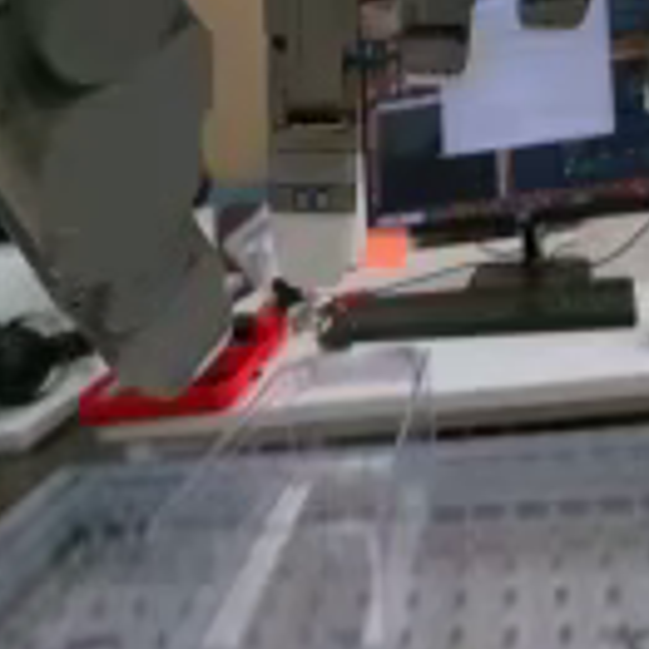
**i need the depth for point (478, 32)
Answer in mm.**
1073

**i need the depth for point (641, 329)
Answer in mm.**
818

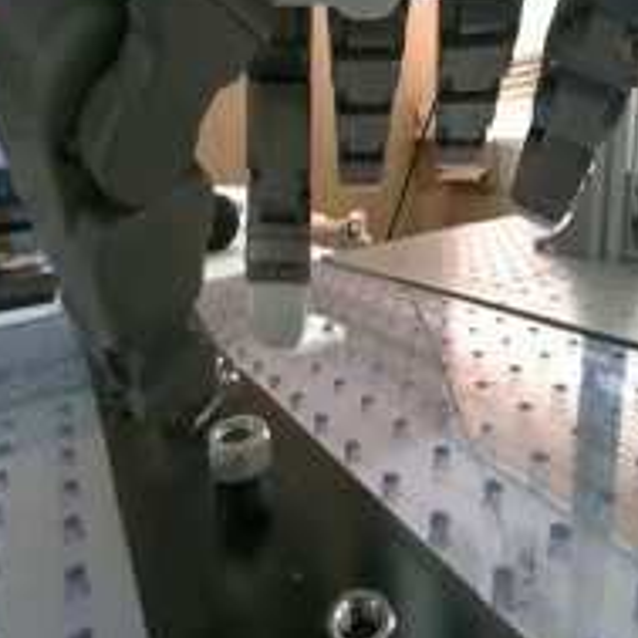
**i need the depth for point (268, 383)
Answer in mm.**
244

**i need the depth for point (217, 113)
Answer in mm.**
2625

